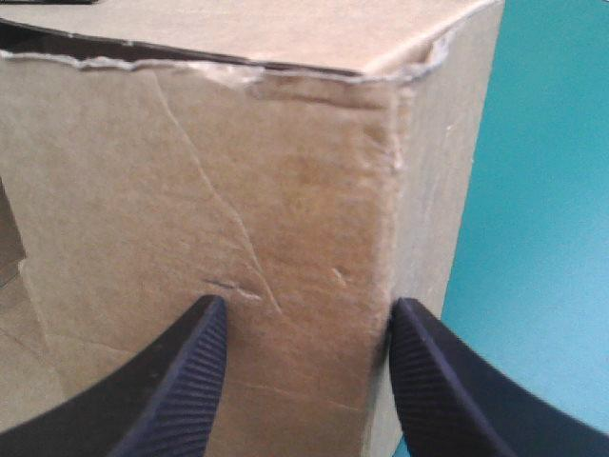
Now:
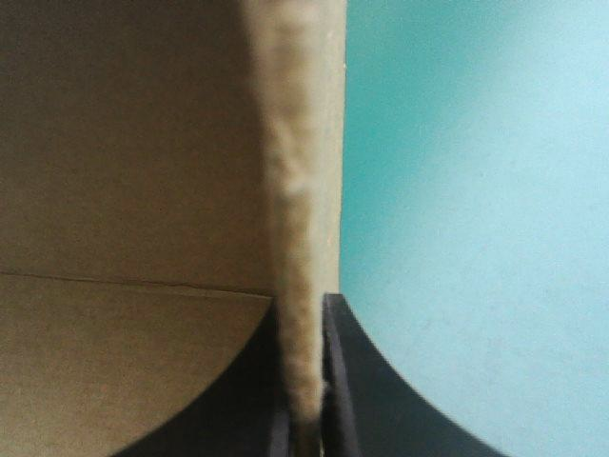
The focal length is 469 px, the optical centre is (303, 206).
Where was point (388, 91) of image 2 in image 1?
[499, 153]
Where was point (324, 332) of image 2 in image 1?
on the gripper
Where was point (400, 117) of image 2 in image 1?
[504, 177]
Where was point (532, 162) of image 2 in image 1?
out of view
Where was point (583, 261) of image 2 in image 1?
out of view
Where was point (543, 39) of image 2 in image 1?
out of view
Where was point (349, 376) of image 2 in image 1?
on the gripper
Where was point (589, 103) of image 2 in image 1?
out of view
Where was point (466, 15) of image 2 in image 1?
[592, 98]
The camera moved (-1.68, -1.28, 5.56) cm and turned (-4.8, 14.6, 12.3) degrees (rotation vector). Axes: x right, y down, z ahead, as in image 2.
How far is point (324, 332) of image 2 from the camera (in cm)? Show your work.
Same point in image 1: it moves with the camera, so can't triangulate
Depth ≈ 9.8 cm
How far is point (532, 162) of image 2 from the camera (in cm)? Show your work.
Same point in image 1: out of view, so can't triangulate
Depth ≈ 25.7 cm
